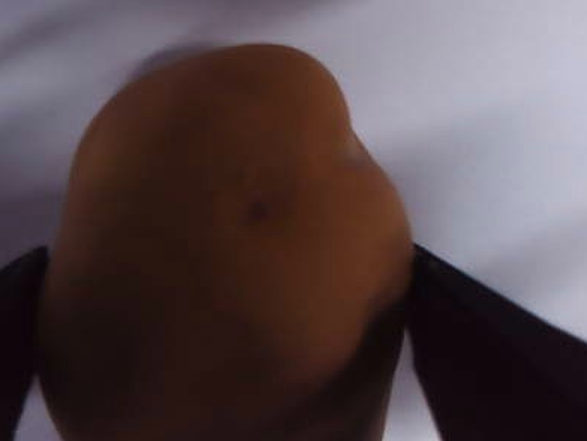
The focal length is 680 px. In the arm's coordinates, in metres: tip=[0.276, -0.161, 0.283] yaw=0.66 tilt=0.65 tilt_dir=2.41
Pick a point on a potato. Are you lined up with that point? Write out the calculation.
Potato: pixel (237, 264)
Spot straight below the gripper: (223, 269)
Offset right in the image ≈ 0.008 m
Offset up in the image ≈ -0.003 m
Image right, in the arm's axes = (cos(yaw), sin(yaw)) = (cos(0.66), sin(0.66)) = (0.790, 0.613)
Image up, in the arm's axes = (-sin(yaw), cos(yaw)) = (-0.613, 0.790)
Move = offset right × image right + offset up × image up = 0.008 × (0.790, 0.613) + (-0.003) × (-0.613, 0.790) = (0.008, 0.003) m
Goal = tip + move = (0.276, -0.161) + (0.008, 0.003) = (0.284, -0.158) m
Distance to move = √(0.008² + 0.003²) = 0.009 m
Lined up (within 0.02 m)? 0.009 < 0.02, so yes
